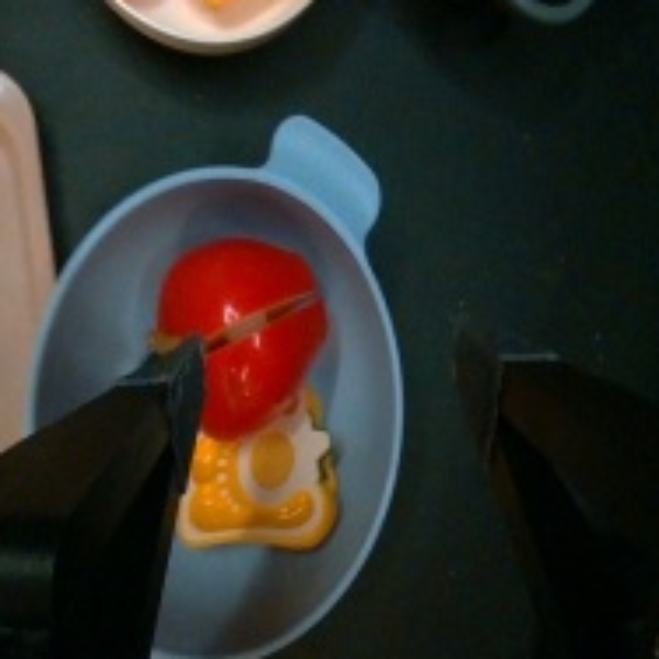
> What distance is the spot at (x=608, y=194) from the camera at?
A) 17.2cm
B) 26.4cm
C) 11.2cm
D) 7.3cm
B) 26.4cm
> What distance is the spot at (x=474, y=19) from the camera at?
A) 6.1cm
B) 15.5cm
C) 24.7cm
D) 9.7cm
C) 24.7cm
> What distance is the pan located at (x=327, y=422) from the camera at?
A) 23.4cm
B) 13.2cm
A) 23.4cm
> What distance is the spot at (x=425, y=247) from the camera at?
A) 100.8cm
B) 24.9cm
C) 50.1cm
B) 24.9cm
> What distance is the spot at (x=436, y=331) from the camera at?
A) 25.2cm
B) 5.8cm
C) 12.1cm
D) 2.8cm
A) 25.2cm
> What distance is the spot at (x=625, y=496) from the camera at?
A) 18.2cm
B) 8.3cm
B) 8.3cm
